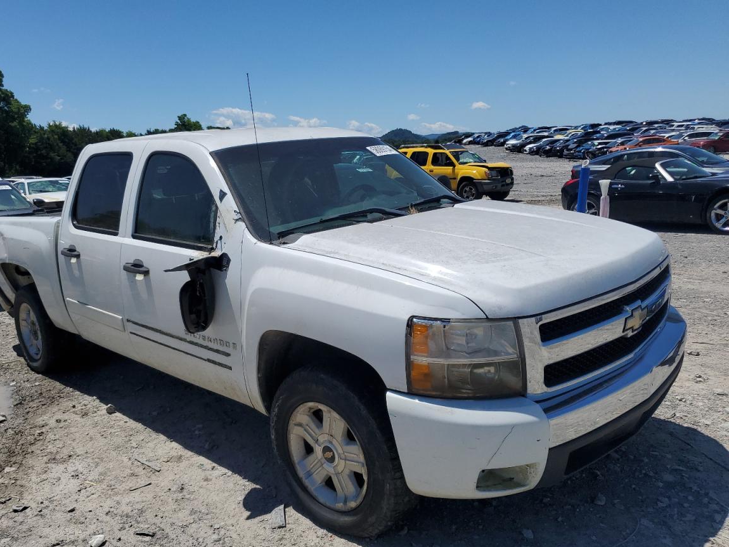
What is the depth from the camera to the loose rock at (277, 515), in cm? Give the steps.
Opposite edges: (278, 506), (279, 528)
Actual size parallel to the image plane ~ 11.6 cm
Size in pixels = sqrt((279 - 278)**2 + (528 - 506)**2) = 22 px
Focal length ~ 630 px
Distance = focal length * actual size / size in pixels = 630 * 11.6 / 22 = 332.2 cm
